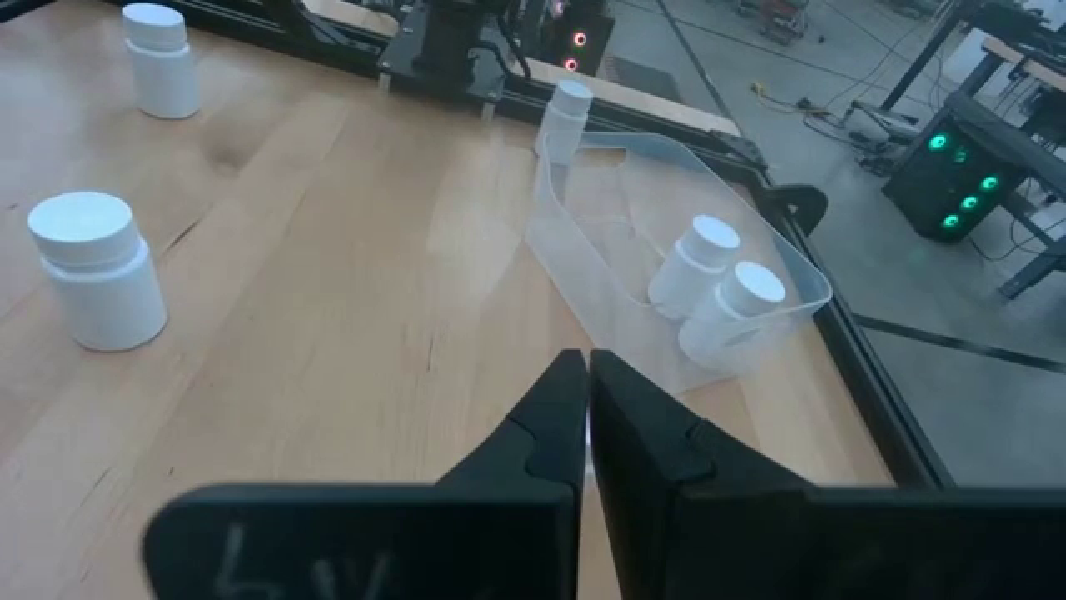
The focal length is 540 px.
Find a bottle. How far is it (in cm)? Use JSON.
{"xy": [84, 225], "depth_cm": 22.8}
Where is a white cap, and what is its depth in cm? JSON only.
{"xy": [157, 32], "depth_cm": 36.7}
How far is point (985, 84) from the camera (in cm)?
309.4
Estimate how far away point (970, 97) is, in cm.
292.3
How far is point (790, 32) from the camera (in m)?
4.622
